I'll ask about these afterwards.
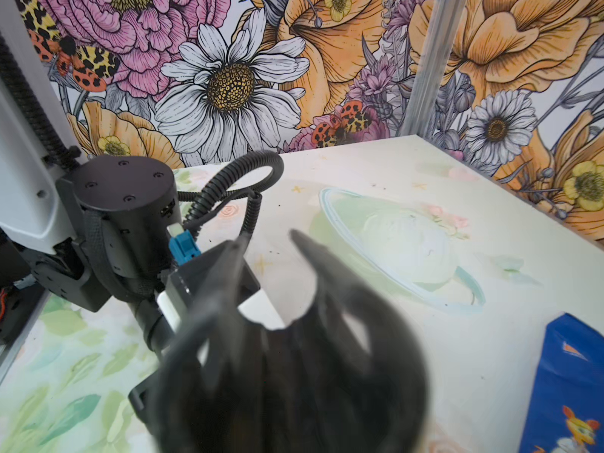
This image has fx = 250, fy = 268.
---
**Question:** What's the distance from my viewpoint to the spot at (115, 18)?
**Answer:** 41.0 cm

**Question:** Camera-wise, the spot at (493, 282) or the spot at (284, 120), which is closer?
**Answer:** the spot at (493, 282)

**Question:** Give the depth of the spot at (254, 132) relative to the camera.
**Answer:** 58.9 cm

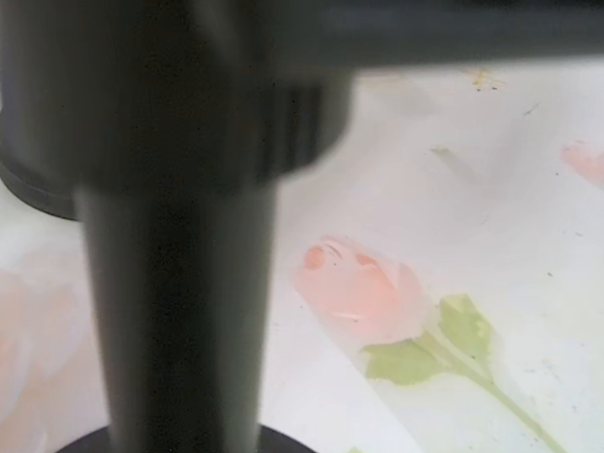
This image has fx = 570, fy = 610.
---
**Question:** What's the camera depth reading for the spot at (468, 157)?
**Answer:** 29.6 cm

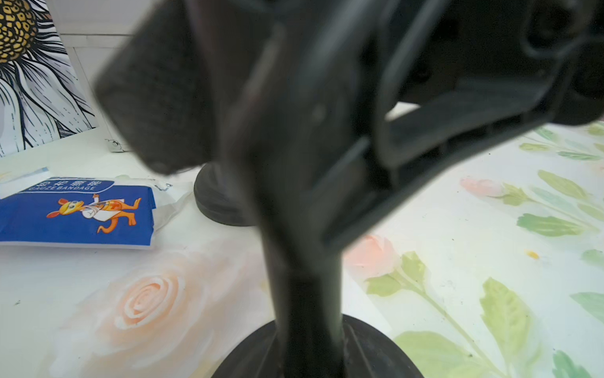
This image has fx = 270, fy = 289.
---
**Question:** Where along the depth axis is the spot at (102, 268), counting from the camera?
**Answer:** 20.2 cm

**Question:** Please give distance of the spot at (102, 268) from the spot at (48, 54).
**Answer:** 35.7 cm

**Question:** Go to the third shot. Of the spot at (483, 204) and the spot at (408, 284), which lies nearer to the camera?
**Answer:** the spot at (408, 284)

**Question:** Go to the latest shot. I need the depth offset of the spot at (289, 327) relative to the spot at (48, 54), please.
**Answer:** -32.7 cm

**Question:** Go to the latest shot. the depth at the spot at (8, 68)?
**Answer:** 36.0 cm

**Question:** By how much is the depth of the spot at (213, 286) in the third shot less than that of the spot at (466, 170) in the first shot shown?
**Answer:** 33.0 cm

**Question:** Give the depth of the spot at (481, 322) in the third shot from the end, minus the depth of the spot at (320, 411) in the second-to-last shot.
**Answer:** 10.7 cm

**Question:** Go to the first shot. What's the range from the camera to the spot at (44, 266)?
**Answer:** 16.8 cm

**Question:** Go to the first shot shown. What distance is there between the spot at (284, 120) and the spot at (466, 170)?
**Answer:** 37.6 cm

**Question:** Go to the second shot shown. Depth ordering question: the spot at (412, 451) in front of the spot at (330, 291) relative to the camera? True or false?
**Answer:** true

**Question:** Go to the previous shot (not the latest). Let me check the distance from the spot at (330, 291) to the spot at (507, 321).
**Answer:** 6.1 cm

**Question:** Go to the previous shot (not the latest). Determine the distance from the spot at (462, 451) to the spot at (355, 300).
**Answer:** 5.6 cm

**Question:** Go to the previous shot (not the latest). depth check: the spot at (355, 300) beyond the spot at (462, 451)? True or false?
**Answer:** true

